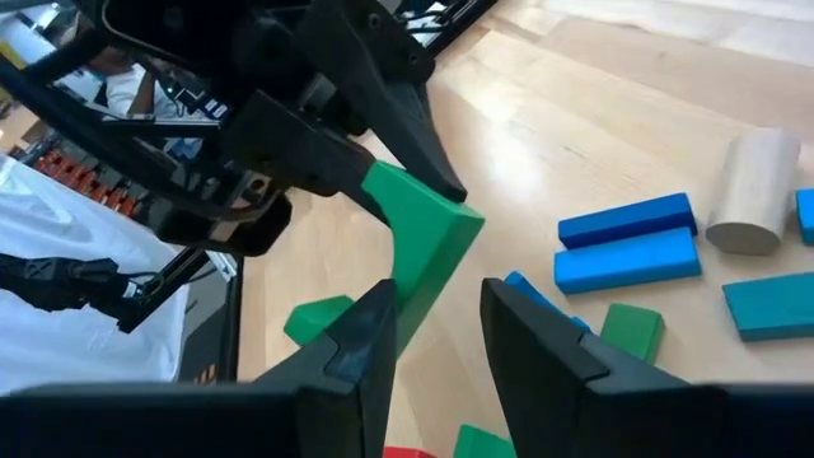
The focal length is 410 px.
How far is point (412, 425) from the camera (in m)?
0.274
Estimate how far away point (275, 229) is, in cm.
21.4
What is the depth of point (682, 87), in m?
0.298
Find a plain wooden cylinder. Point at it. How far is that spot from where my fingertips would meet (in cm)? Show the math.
Where the fingertips would meet: at (445, 299), depth: about 10.9 cm
Plain wooden cylinder: at (751, 191), depth: about 20.2 cm
Forward = object depth - fingertip depth = 20.2 - 10.9 = 9.3 cm
Right of the fingertips: about 16.1 cm
Down from the fingertips: about -3.7 cm
Total distance = sqrt(forward^2 + right^2 + down^2) = sqrt(9.3^2 + 16.1^2 + (-3.7)^2) = 19.0 cm
